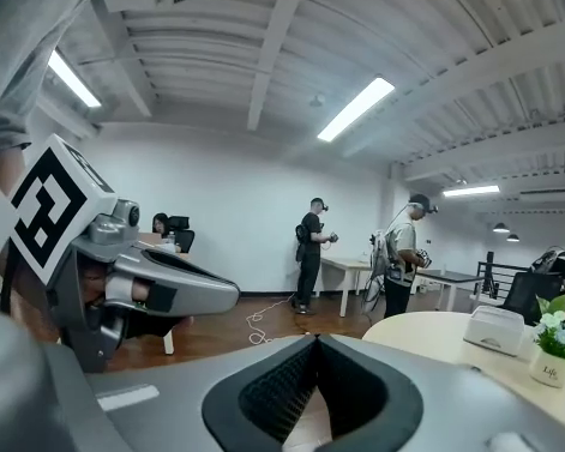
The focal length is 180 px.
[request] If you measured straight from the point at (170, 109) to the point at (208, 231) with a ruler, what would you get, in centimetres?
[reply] 213.2
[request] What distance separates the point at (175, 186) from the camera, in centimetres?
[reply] 264.4
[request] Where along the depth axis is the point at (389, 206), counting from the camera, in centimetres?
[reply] 345.7
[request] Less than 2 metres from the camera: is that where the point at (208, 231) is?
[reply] no
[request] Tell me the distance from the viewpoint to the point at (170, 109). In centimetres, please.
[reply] 261.2
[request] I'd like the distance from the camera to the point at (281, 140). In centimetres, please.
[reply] 301.3
